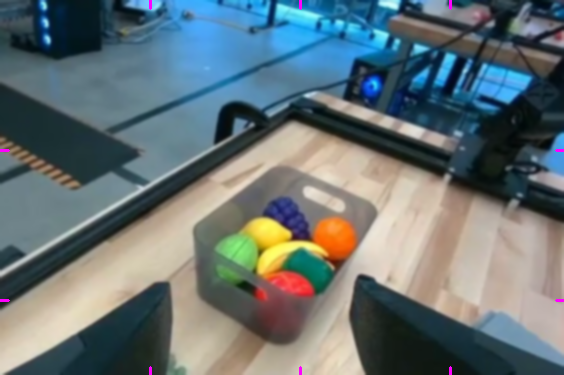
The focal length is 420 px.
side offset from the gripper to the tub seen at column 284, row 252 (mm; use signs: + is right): 59
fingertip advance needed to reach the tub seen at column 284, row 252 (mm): 334
